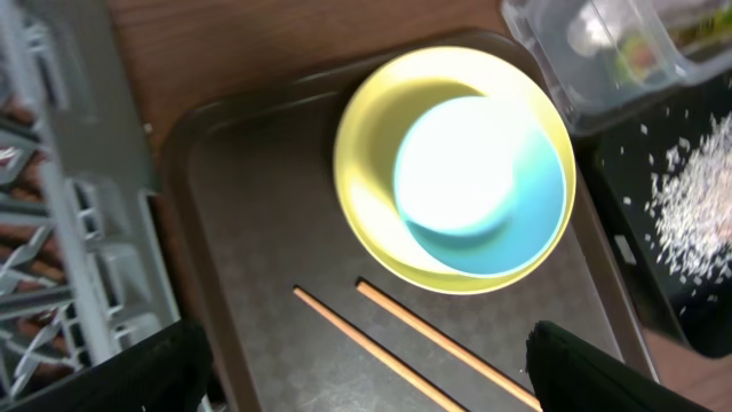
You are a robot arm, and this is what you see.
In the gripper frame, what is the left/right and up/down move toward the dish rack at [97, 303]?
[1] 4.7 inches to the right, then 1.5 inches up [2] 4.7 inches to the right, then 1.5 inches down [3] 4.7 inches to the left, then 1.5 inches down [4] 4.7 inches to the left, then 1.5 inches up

[3] 4.7 inches to the left, then 1.5 inches down

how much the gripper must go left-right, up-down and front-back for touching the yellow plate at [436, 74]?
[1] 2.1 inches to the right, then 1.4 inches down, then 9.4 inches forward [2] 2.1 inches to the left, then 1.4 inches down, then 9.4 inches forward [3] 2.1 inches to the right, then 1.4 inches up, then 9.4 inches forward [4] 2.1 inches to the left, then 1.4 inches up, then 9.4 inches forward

[3] 2.1 inches to the right, then 1.4 inches up, then 9.4 inches forward

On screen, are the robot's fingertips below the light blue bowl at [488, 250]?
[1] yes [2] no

[1] yes

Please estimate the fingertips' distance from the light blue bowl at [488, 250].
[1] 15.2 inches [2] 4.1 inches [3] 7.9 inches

[3] 7.9 inches

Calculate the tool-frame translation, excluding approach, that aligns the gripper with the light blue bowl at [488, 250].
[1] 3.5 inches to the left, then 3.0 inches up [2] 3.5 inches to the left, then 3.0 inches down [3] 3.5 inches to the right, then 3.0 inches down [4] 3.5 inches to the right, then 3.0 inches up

[3] 3.5 inches to the right, then 3.0 inches down

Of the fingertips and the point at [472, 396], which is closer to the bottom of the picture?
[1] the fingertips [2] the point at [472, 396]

[2] the point at [472, 396]

